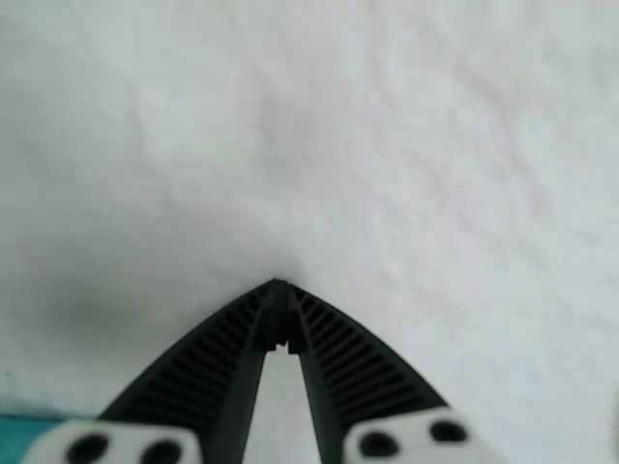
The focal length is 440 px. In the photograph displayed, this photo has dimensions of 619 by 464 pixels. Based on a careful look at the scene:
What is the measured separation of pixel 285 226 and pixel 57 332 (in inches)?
2.77

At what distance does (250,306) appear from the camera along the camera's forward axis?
0.370ft

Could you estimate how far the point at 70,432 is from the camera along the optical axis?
73mm

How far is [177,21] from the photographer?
0.305ft

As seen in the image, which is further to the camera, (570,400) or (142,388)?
(570,400)

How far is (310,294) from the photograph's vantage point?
113 millimetres

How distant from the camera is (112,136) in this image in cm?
10.2

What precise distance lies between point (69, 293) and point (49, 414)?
1.70 inches

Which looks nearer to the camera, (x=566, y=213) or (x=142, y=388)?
(x=142, y=388)

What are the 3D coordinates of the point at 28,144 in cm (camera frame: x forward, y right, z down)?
(10.2, -6.6, -2.0)

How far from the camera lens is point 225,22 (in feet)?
0.304

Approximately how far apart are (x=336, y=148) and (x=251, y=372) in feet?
0.186

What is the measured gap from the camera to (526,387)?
12.6 centimetres

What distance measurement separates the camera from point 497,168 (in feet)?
0.341

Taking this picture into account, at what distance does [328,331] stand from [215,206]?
0.134 feet

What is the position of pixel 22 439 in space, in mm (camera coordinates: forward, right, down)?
(122, -80, 58)

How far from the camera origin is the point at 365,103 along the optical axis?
3.88 inches

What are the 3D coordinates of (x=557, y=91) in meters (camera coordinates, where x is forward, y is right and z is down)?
(0.097, 0.055, -0.031)

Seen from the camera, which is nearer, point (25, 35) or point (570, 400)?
point (25, 35)

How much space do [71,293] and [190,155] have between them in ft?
0.167

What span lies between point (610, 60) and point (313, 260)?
0.264 ft
